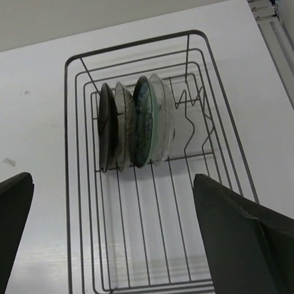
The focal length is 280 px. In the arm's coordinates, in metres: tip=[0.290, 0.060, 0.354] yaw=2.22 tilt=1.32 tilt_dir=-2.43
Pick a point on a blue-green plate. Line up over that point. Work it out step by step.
Blue-green plate: pixel (141, 124)
Spot straight below the gripper: (166, 244)
Error right in the picture ≈ -0.019 m
Error up in the picture ≈ 0.159 m
Picture right, in the arm's axes = (cos(yaw), sin(yaw)) = (cos(2.22), sin(2.22)) = (-0.605, 0.797)
Picture up, in the arm's axes = (-sin(yaw), cos(yaw)) = (-0.797, -0.605)
Move = error right · picture right + error up · picture up = -0.019 · (-0.605, 0.797) + 0.159 · (-0.797, -0.605) = (-0.115, -0.111) m
New position = tip + move = (0.290, 0.060) + (-0.115, -0.111) = (0.175, -0.051) m
Length of the move = √((-0.115)² + (-0.111)²) = 0.160 m
Lined up before the move (within 0.02 m)? 0.160 ≥ 0.02, so no
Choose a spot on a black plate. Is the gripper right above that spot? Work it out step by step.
Black plate: pixel (107, 137)
Spot straight below the gripper: (166, 244)
Error right in the picture ≈ -0.068 m
Error up in the picture ≈ 0.137 m
Picture right, in the arm's axes = (cos(yaw), sin(yaw)) = (cos(2.22), sin(2.22)) = (-0.605, 0.797)
Picture up, in the arm's axes = (-sin(yaw), cos(yaw)) = (-0.797, -0.605)
Move = error right · picture right + error up · picture up = -0.068 · (-0.605, 0.797) + 0.137 · (-0.797, -0.605) = (-0.068, -0.137) m
New position = tip + move = (0.290, 0.060) + (-0.068, -0.137) = (0.222, -0.077) m
Length of the move = √((-0.068)² + (-0.137)²) = 0.153 m
Lined up (within 0.02 m)? 0.153 ≥ 0.02, so no
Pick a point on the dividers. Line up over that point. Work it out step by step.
Dividers: pixel (191, 121)
Spot straight below the gripper: (166, 244)
Error right in the picture ≈ 0.059 m
Error up in the picture ≈ 0.218 m
Picture right, in the arm's axes = (cos(yaw), sin(yaw)) = (cos(2.22), sin(2.22)) = (-0.605, 0.797)
Picture up, in the arm's axes = (-sin(yaw), cos(yaw)) = (-0.797, -0.605)
Move = error right · picture right + error up · picture up = 0.059 · (-0.605, 0.797) + 0.218 · (-0.797, -0.605) = (-0.209, -0.085) m
New position = tip + move = (0.290, 0.060) + (-0.209, -0.085) = (0.081, -0.025) m
Length of the move = √((-0.209)² + (-0.085)²) = 0.226 m
Lined up before the move (within 0.02 m)? 0.226 ≥ 0.02, so no
